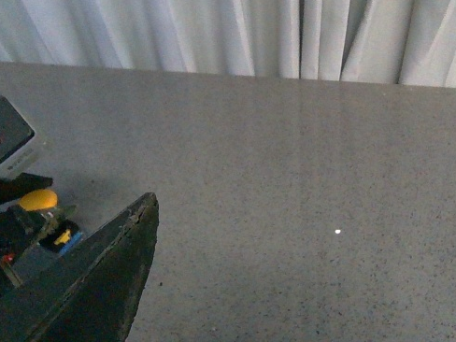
[request] How far past the fingertips, in the pointing direction, is the yellow button at (40, 199)? I need it in mm. Leave out the unit.
[reply] 170
[request] Camera view: the yellow button at (40, 199) left or right of the gripper?
[reply] left
